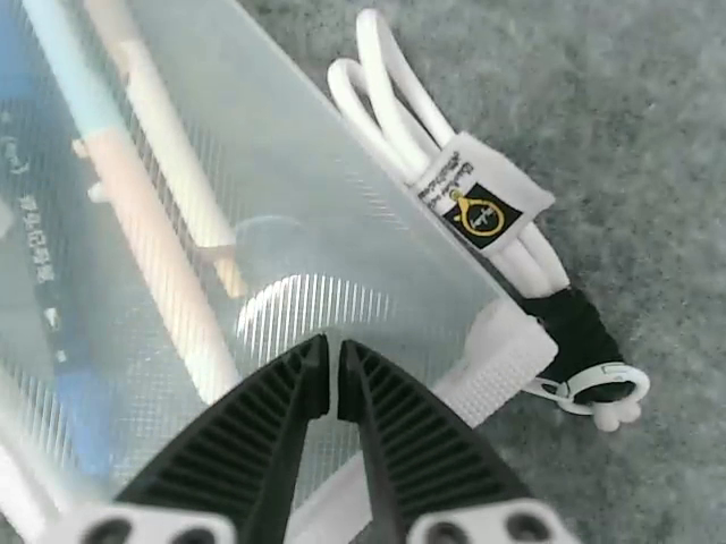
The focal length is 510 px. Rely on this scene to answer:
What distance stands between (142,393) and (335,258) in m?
0.060

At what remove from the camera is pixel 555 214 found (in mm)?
149

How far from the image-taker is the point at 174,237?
135 mm

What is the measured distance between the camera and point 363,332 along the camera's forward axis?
0.440 feet

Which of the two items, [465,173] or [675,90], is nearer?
[465,173]

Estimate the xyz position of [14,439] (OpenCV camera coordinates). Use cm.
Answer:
(-8.8, 4.1, 12.5)

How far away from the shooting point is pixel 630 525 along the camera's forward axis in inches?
5.41

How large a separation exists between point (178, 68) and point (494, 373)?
11.5 cm

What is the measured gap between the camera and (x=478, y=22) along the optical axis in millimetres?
160

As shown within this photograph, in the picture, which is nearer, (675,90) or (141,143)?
(141,143)

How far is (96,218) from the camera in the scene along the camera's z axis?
0.443 feet

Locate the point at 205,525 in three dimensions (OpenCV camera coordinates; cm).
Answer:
(-2.4, 3.6, 7.3)

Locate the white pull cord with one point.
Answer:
[398, 102]

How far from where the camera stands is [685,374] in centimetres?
14.4

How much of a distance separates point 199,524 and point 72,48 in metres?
0.127

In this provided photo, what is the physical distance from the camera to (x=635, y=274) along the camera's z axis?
14.7 centimetres

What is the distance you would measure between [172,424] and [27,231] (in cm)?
6.4
